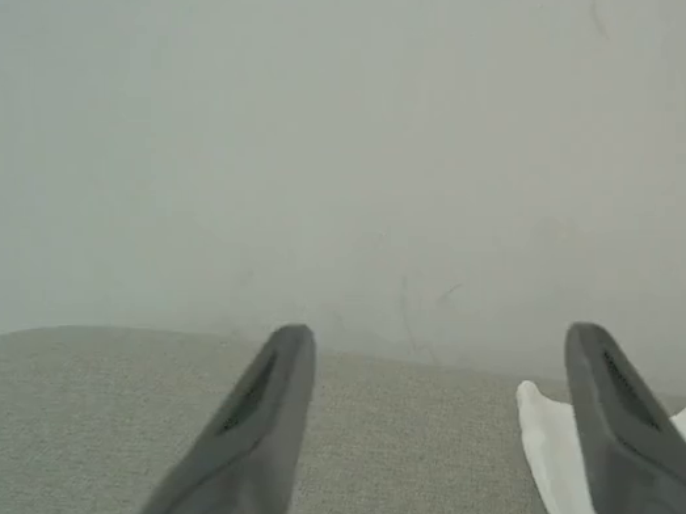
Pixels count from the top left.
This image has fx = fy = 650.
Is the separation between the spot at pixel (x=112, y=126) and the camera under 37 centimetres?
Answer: No
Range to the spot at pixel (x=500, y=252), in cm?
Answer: Approximately 53.3 centimetres
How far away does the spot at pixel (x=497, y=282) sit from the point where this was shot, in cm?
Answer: Approximately 54.4 centimetres
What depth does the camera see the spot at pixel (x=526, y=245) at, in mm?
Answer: Approximately 525 millimetres
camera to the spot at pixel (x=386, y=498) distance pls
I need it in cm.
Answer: Approximately 30.9 centimetres
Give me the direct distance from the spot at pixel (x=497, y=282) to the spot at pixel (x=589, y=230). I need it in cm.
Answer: Approximately 9.0 centimetres
